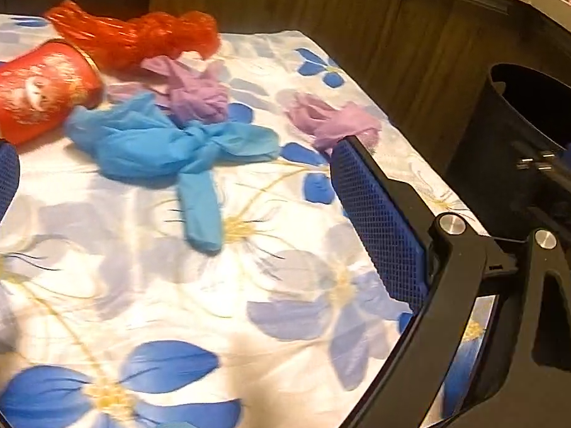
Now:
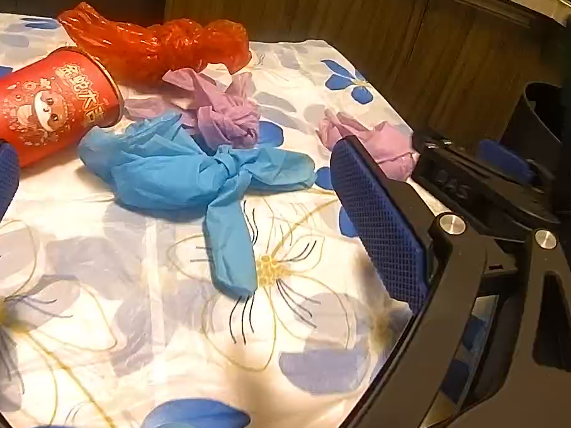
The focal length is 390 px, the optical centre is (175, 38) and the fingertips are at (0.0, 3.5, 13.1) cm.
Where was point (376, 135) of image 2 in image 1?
[341, 113]
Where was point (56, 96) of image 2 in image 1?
[46, 81]
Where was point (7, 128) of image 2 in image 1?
[2, 108]
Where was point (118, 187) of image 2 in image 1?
[100, 158]
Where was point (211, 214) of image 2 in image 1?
[182, 180]
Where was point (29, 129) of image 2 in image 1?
[22, 109]
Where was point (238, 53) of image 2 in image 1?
[209, 41]
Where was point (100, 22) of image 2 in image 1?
[83, 17]
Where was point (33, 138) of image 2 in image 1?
[25, 117]
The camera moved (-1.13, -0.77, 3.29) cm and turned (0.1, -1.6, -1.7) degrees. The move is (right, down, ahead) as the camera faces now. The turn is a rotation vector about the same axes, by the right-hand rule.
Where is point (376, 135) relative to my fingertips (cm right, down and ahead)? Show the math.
Match in image 1: (341, 113)
Lens distortion: too large to triangulate
Estimated depth ≈ 27.2 cm
Right of the camera ≈ 15.9 cm
Down from the camera ≈ 7.6 cm
Offset = (right, down, depth) − fingertips = (15.9, 7.6, 27.2) − (0.0, 3.5, 13.1) = (15.9, 4.1, 14.1) cm
Between the fingers? no
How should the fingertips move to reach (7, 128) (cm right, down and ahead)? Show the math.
Match in image 1: (2, 108)
Lens distortion: noticeable, but triangulation still works here
With the camera's turn undone = (2, 108) rotated by (-0.1, 1.6, 1.7) degrees = (13, 103)
Shift in y = 103 − 128 = -25 px
Pixels from centre = 103 − 38 = 65 px
Depth = (focal length × move down − pixels from centre × move ahead) ÷ shift = (390 × (-0.77) − 65 × 3.29) ÷ (-25) = (-300.3 − 213.85) ÷ (-25) = -514.15 ÷ (-25) = 20.6 cm
Right of the camera ≈ -9.7 cm
Down from the camera ≈ 5.1 cm
Offset = (right, down, depth) − fingertips = (-9.7, 5.1, 20.6) − (0.0, 3.5, 13.1) = (-9.7, 1.6, 7.5) cm
Between the fingers? no
